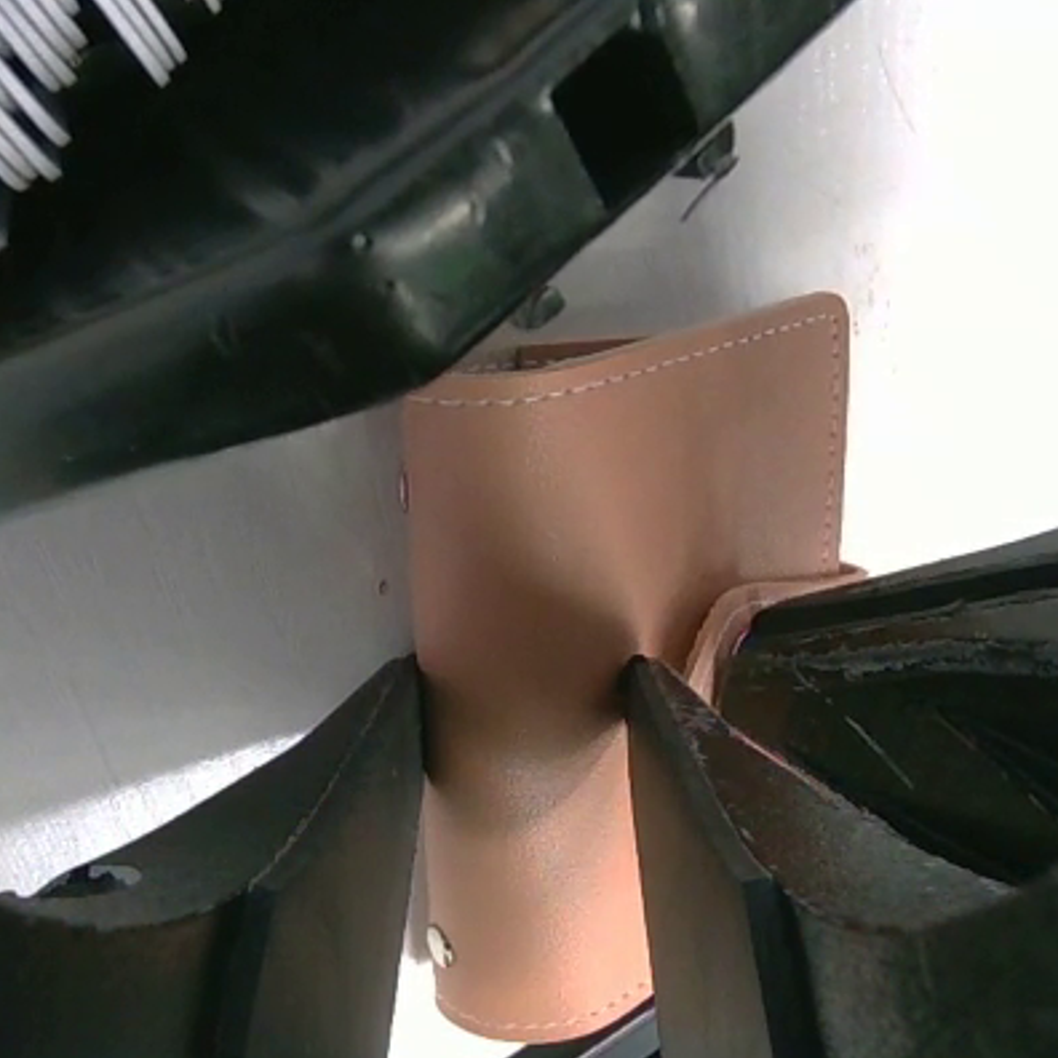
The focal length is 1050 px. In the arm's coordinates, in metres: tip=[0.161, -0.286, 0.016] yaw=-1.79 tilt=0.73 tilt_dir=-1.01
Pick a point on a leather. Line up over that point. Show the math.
Leather: at (607, 490)
Where the gripper would land: (524, 679)
Offset right in the picture ≈ 0.008 m
Offset up in the picture ≈ 0.029 m
Picture right, in the arm's axes = (cos(yaw), sin(yaw)) = (cos(-1.79), sin(-1.79)) = (-0.217, -0.976)
Picture up, in the arm's axes = (-sin(yaw), cos(yaw)) = (0.976, -0.217)
Move = offset right × picture right + offset up × picture up = 0.008 × (-0.217, -0.976) + 0.029 × (0.976, -0.217) = (0.027, -0.014) m
Goal = tip + move = (0.161, -0.286) + (0.027, -0.014) = (0.188, -0.300) m
Distance to move = √(0.027² + (-0.014)²) = 0.030 m
Lined up before the move (within 0.02 m)? 0.030 ≥ 0.02, so no
